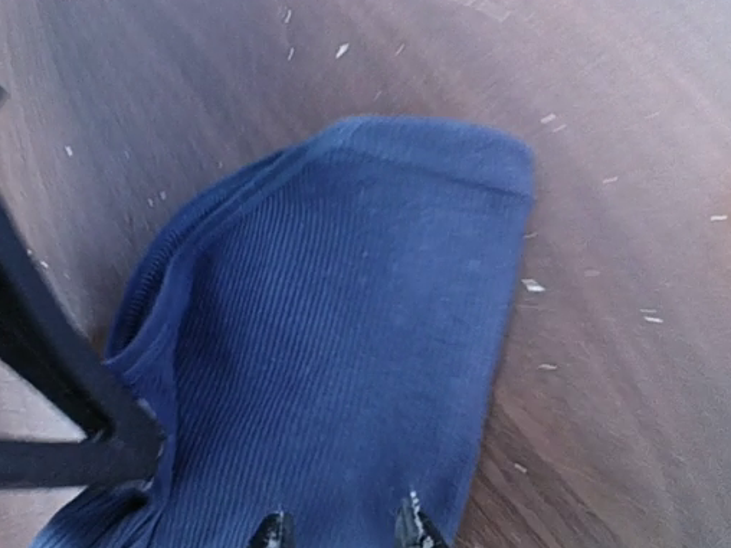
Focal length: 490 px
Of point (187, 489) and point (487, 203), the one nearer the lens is point (187, 489).
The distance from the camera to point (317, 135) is 18 centimetres.
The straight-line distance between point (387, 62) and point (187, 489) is 18 centimetres.
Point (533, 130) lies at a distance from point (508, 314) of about 7 centimetres.
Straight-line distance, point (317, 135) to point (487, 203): 7 centimetres.
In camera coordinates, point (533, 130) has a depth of 18 centimetres.
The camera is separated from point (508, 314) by 16 centimetres.
